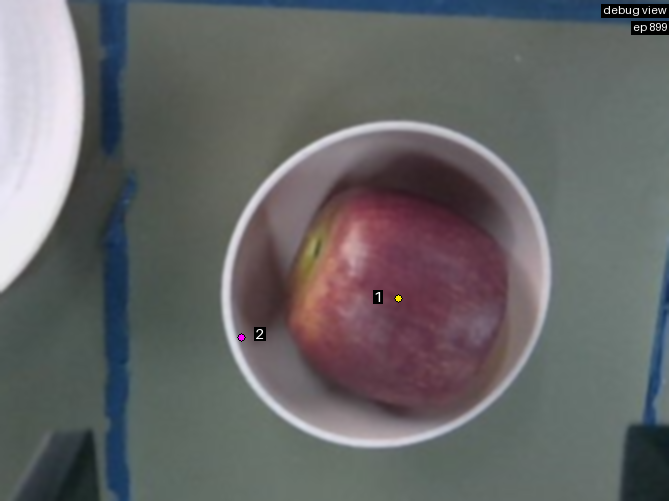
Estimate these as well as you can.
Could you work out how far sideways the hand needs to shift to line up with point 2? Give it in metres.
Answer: About 0.033 metres to the left.
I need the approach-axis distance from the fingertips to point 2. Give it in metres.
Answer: Looks like 0.148 metres.
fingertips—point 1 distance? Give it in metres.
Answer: approx 0.137 metres
